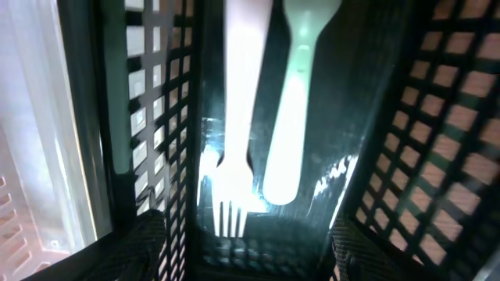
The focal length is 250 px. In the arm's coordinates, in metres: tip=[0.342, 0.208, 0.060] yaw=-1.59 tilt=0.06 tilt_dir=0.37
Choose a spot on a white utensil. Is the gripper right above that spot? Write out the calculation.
White utensil: pixel (240, 179)
Where the gripper would land: (250, 156)
Offset right in the picture ≈ -0.007 m
Offset up in the picture ≈ -0.016 m
Picture right, in the arm's axes = (cos(yaw), sin(yaw)) = (cos(-1.59), sin(-1.59)) = (-0.019, -1.000)
Picture up, in the arm's axes = (-sin(yaw), cos(yaw)) = (1.000, -0.019)
Move = offset right × picture right + offset up × picture up = -0.007 × (-0.019, -1.000) + (-0.016) × (1.000, -0.019) = (-0.016, 0.007) m
Goal = tip + move = (0.342, 0.208) + (-0.016, 0.007) = (0.326, 0.215) m
Length of the move = √((-0.016)² + 0.007²) = 0.017 m
Lined up (within 0.02 m)? 0.017 < 0.02, so yes
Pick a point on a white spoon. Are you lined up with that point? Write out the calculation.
White spoon: pixel (309, 14)
Where the gripper would land: (250, 156)
Offset right in the picture ≈ 0.028 m
Offset up in the picture ≈ 0.079 m
Picture right, in the arm's axes = (cos(yaw), sin(yaw)) = (cos(-1.59), sin(-1.59)) = (-0.019, -1.000)
Picture up, in the arm's axes = (-sin(yaw), cos(yaw)) = (1.000, -0.019)
Move = offset right × picture right + offset up × picture up = 0.028 × (-0.019, -1.000) + 0.079 × (1.000, -0.019) = (0.078, -0.030) m
Goal = tip + move = (0.342, 0.208) + (0.078, -0.030) = (0.420, 0.178) m
Length of the move = √(0.078² + (-0.030)²) = 0.084 m
Lined up (within 0.02 m)? 0.084 ≥ 0.02, so no
